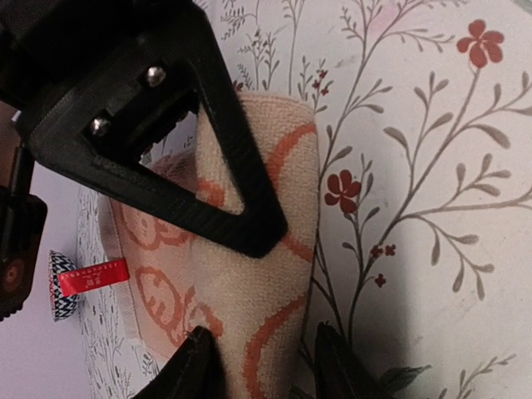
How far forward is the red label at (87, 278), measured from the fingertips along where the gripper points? Roughly 2.0 inches ahead of the tips.
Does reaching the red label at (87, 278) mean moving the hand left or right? The red label at (87, 278)? left.
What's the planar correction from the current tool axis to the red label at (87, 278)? It's 4.4 inches left and 1.0 inches down in the gripper's frame.
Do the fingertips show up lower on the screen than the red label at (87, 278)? Yes.
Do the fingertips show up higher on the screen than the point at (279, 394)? Yes.
